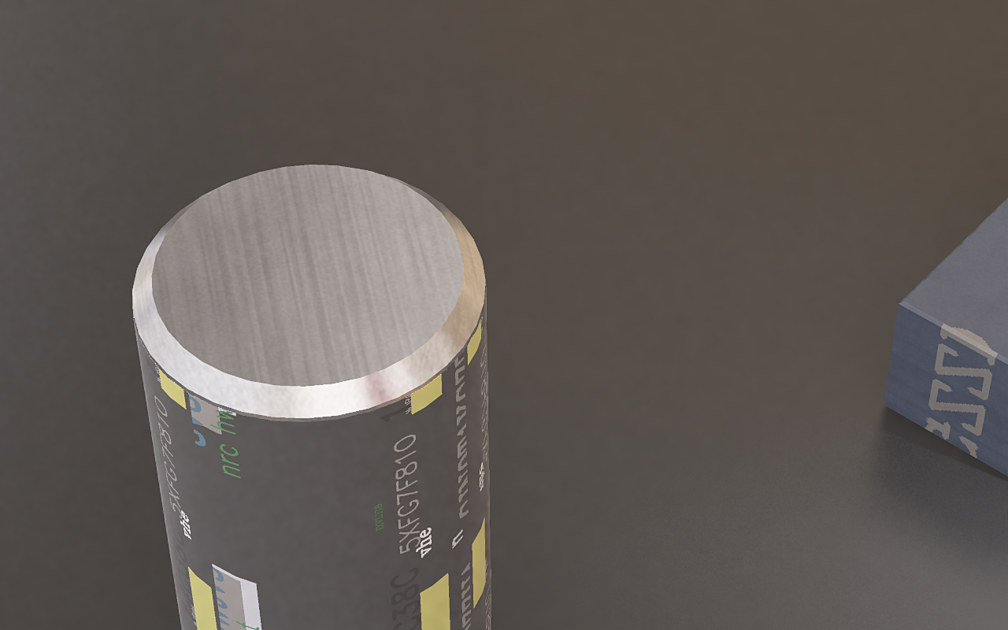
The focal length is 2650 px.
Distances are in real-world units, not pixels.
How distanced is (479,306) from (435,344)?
1.4 centimetres

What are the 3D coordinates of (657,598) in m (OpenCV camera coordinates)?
(0.034, 0.063, 0.592)

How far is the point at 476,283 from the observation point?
494mm

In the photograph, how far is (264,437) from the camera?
1.566ft

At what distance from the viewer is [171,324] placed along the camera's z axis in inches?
19.03

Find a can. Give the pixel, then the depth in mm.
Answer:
(320, 405), 473 mm

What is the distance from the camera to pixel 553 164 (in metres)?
0.69

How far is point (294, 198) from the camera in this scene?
19.92 inches

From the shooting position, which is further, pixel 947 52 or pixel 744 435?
pixel 947 52

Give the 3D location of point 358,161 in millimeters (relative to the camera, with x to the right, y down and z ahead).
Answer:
(-38, -40, 692)

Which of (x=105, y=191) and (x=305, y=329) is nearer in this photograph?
(x=305, y=329)

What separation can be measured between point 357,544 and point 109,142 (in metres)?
0.23

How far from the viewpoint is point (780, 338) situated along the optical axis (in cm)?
64.7

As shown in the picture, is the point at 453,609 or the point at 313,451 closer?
the point at 313,451

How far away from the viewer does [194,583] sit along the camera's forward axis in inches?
20.72

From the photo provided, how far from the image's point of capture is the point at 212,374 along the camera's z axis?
0.48m

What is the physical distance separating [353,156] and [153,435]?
0.20 meters
